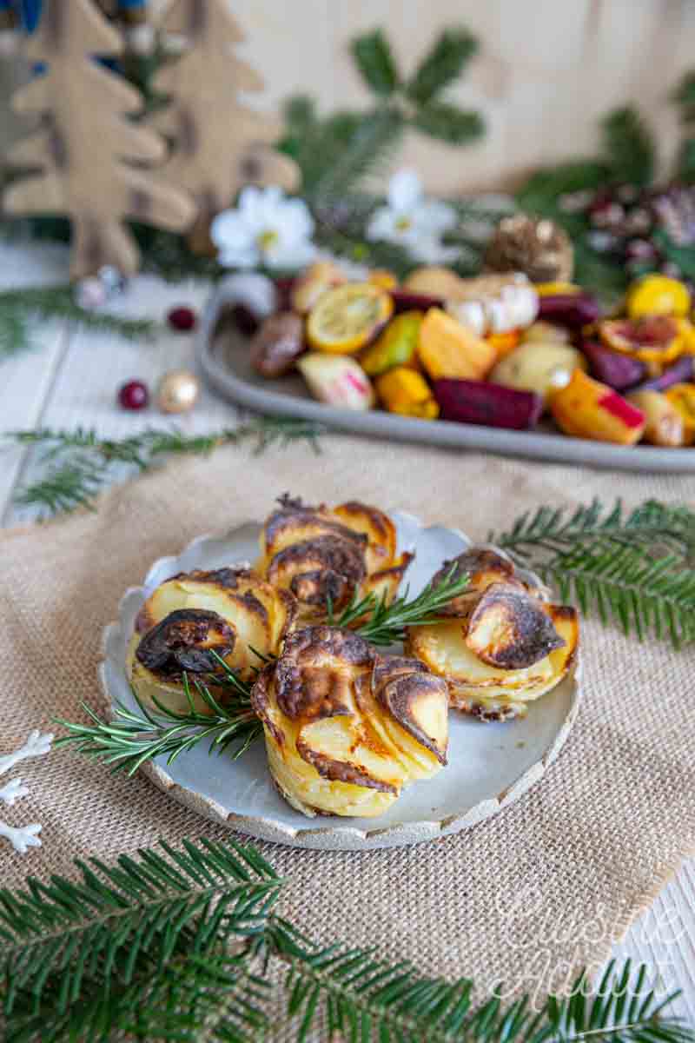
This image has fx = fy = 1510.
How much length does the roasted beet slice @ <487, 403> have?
0.057 m.
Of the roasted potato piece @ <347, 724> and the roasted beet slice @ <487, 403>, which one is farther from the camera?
The roasted beet slice.
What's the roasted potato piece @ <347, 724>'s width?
0.065 m.
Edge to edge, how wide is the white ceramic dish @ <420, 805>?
0.179 m.
